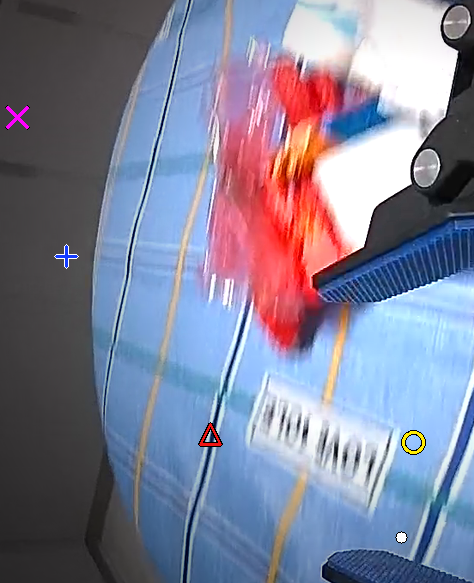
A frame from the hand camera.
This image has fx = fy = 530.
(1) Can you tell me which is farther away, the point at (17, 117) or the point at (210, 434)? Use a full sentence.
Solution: Of the pair the point at (17, 117) and the point at (210, 434), the one farther out is the point at (17, 117).
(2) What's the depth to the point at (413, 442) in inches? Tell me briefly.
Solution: The point at (413, 442) sits 8.3 in from the camera.
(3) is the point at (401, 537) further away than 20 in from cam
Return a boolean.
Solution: false
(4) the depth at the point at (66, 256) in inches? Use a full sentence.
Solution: The distance between the camera and the point at (66, 256) comes out to 55.8 in.
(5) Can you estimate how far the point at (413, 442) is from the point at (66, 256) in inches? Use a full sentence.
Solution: Measured point to point, the point at (66, 256) and the point at (413, 442) are 52.5 in apart.
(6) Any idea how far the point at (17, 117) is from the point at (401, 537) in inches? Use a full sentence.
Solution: The estimated distance from the point at (401, 537) to the point at (17, 117) is 52.3 in.
